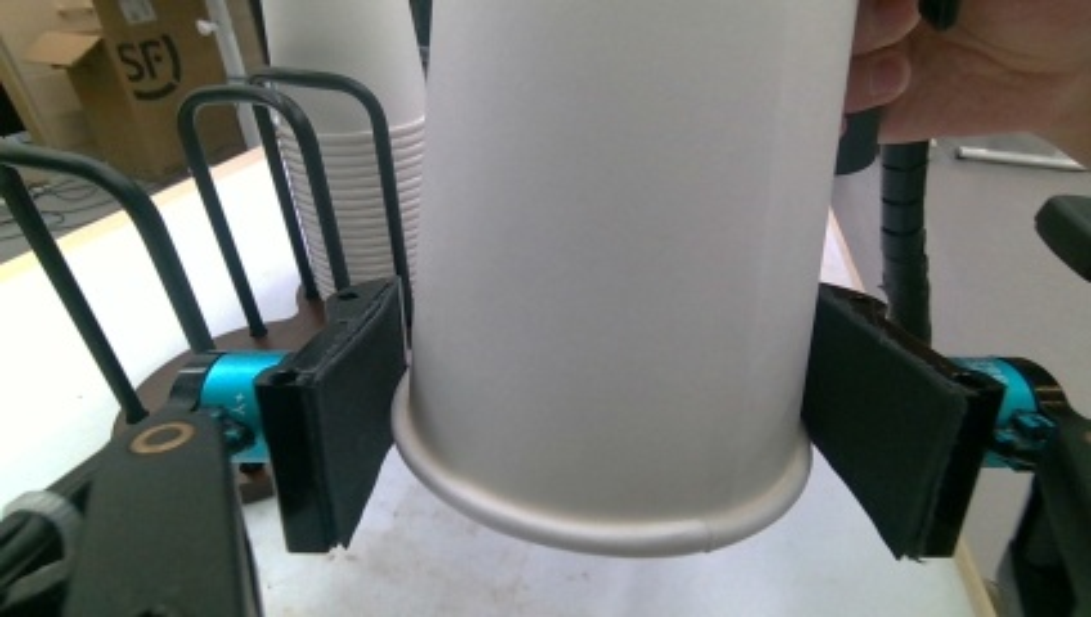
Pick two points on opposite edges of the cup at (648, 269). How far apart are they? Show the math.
Real size: about 5.7 cm
Edge pixels: (419, 247), (815, 286)
Apparent size = sqrt((815 - 419)^2 + (286 - 247)^2) = 398 px
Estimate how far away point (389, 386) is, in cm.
9.6
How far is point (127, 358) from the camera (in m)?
0.278
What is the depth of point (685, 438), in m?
0.072
